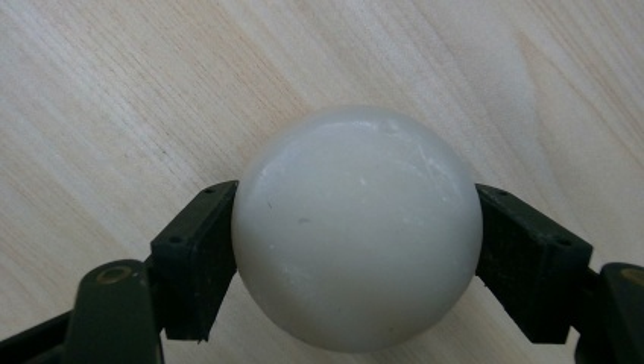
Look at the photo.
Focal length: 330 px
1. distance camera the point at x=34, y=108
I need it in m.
In this image, the depth of the point at x=34, y=108 is roughly 0.108 meters.
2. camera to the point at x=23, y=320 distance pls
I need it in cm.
The depth of the point at x=23, y=320 is 11.8 centimeters.
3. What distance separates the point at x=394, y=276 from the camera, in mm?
The point at x=394, y=276 appears at a camera distance of 76 millimeters.
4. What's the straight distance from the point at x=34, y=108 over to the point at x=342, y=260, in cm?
The distance separating the point at x=34, y=108 and the point at x=342, y=260 is roughly 11.3 centimeters.
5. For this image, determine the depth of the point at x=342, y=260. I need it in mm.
From the lens, the point at x=342, y=260 is about 76 millimeters away.
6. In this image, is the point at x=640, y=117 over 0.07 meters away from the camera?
Yes.
